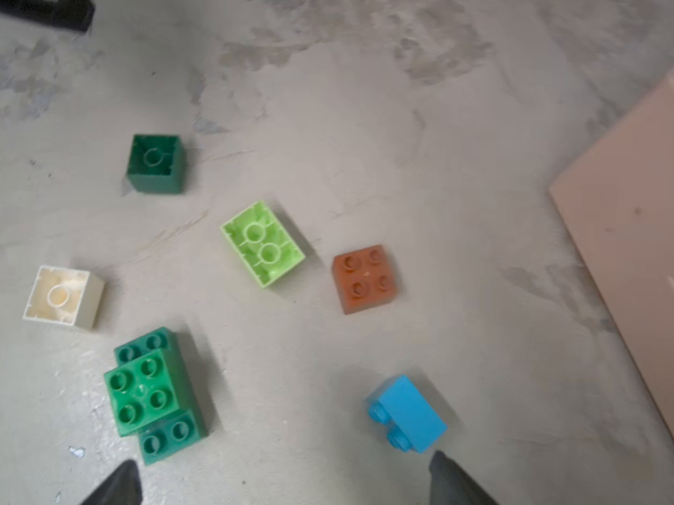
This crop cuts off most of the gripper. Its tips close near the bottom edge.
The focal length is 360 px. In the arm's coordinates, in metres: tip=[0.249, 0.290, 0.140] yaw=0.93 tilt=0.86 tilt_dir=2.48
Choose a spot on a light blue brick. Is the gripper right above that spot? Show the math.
Light blue brick: at (409, 414)
Going straight down, the gripper lands at: (281, 467)
Error right in the image ~ 0.064 m
Error up in the image ~ 0.025 m
Image right, in the arm's axes = (cos(yaw), sin(yaw)) = (cos(0.93), sin(0.93)) = (0.598, 0.802)
Image up, in the arm's axes = (-sin(yaw), cos(yaw)) = (-0.802, 0.598)
Move = error right * image right + error up * image up = 0.064 * (0.598, 0.802) + 0.025 * (-0.802, 0.598) = (0.018, 0.066) m
Goal = tip + move = (0.249, 0.290) + (0.018, 0.066) = (0.267, 0.356) m
Length of the move = sqrt(0.018**2 + 0.066**2) = 0.068 m
Lined up (within 0.02 m)? 0.068 >= 0.02, so no
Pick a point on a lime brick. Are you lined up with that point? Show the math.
Lime brick: at (263, 243)
Going straight down, the gripper lands at: (281, 467)
Error right in the image ~ -0.015 m
Error up in the image ~ 0.120 m
Image right, in the arm's axes = (cos(yaw), sin(yaw)) = (cos(0.93), sin(0.93)) = (0.598, 0.802)
Image up, in the arm's axes = (-sin(yaw), cos(yaw)) = (-0.802, 0.598)
Move = error right * image right + error up * image up = -0.015 * (0.598, 0.802) + 0.120 * (-0.802, 0.598) = (-0.105, 0.060) m
Goal = tip + move = (0.249, 0.290) + (-0.105, 0.060) = (0.144, 0.350) m
Length of the move = sqrt((-0.105)**2 + 0.060**2) = 0.121 m
Lined up (within 0.02 m)? 0.121 >= 0.02, so no
